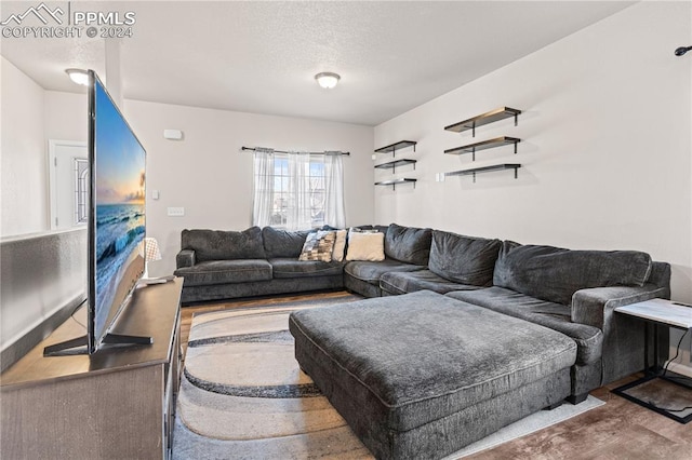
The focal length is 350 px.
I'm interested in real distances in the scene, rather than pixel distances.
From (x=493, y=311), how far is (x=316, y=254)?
2.63 meters

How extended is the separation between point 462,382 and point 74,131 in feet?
16.2

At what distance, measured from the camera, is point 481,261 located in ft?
10.2

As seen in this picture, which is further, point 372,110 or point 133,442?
point 372,110

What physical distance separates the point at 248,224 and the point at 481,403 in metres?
4.16

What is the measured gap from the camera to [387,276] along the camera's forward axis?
3.60m

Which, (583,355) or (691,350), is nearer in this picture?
(583,355)

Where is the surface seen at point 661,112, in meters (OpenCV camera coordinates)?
(2.12, -0.79, 2.33)

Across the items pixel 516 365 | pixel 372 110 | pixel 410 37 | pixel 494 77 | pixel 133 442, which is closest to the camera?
pixel 133 442

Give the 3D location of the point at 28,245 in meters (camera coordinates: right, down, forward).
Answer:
(-1.06, 0.05, 1.16)

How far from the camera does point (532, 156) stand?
3.19 metres

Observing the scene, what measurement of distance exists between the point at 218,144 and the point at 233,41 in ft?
7.26

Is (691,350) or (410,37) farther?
(410,37)

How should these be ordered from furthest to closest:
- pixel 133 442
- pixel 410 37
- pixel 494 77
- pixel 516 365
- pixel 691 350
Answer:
pixel 494 77 > pixel 410 37 > pixel 691 350 > pixel 516 365 > pixel 133 442

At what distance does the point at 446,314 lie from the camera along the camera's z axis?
210 centimetres

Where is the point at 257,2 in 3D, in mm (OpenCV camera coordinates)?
(-594, -1534, 2332)

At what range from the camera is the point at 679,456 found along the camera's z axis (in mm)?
1507

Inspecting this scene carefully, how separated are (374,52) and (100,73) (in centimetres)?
278

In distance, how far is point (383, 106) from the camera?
4699 millimetres

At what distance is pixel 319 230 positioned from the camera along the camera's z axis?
509cm

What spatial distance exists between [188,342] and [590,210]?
3.39 meters

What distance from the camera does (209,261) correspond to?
430 centimetres

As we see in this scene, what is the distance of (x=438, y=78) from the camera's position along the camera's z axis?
12.2 feet
